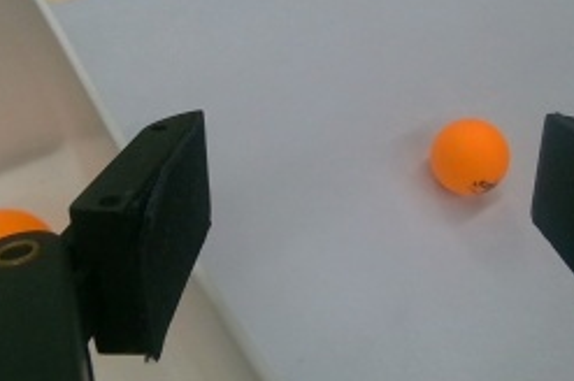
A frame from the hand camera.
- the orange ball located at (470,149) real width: 3.9 centimetres.
